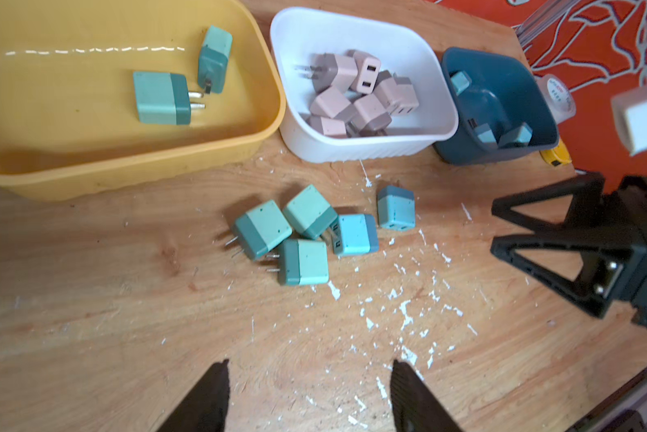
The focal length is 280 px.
Operator: State the lateral offset of the yellow tub near 28,54 with respect to the gripper tips. Round it.
Robot: left by 25 cm
Operator: Report the distance the yellow tub near 28,54 lies ahead of the fingertips along the gripper's heading. Round it.
Robot: about 22 cm
